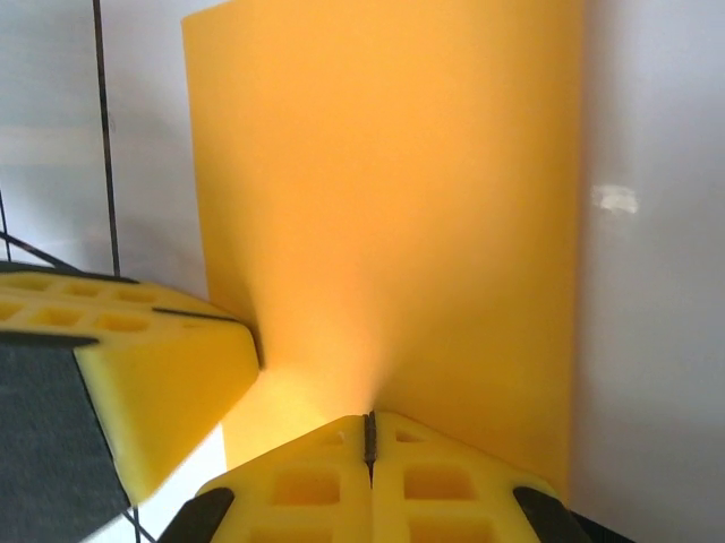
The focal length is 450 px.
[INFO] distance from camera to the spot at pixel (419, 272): 82 millimetres
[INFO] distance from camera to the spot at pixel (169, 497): 159 millimetres
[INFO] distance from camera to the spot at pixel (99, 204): 146 millimetres
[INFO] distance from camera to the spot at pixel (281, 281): 103 millimetres
